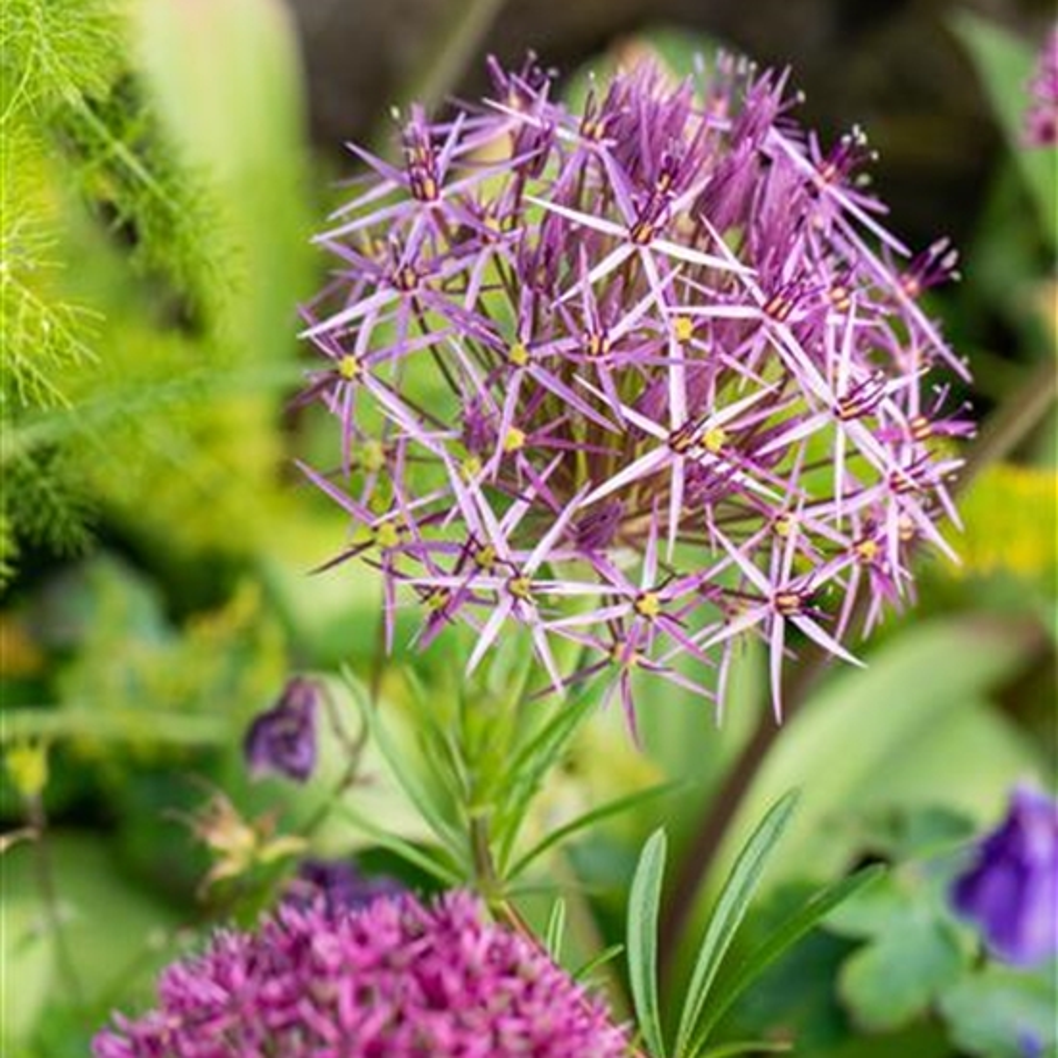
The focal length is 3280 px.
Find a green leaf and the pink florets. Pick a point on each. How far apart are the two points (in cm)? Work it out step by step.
Green leaf: at (887, 739), depth ≈ 101.5 cm
Pink florets: at (631, 376), depth ≈ 69.2 cm
Gap across the image ≈ 13.2 cm
Depth gap = 101.5 - 69.2 = 32.3 cm
Straight-line distance = sqrt(gap across the image^2 + depth gap^2) = sqrt(13.2^2 + 32.3^2) = 34.9 cm
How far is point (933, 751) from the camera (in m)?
1.018
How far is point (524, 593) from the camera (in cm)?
66.6
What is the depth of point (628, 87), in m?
0.700
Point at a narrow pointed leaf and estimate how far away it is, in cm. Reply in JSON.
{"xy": [781, 943], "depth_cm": 66.6}
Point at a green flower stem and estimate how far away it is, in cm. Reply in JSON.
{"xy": [52, 905], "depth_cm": 80.1}
